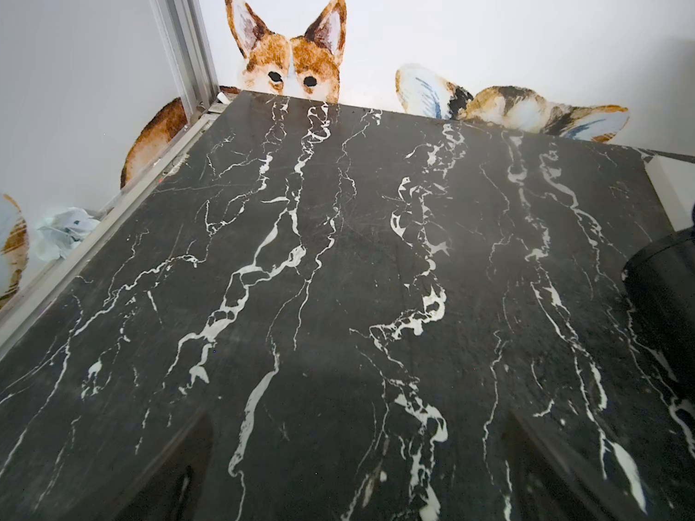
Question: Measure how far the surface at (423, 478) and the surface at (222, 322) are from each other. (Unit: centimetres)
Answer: Approximately 13.9 cm.

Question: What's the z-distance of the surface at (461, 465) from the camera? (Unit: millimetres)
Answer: Approximately 155 mm.

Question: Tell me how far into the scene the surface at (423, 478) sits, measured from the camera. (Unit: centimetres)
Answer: Approximately 15.1 cm.

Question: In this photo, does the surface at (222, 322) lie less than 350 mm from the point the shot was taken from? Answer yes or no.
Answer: Yes.

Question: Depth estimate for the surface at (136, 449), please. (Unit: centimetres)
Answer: Approximately 15.5 cm.

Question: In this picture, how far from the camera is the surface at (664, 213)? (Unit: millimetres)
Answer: Approximately 284 mm.

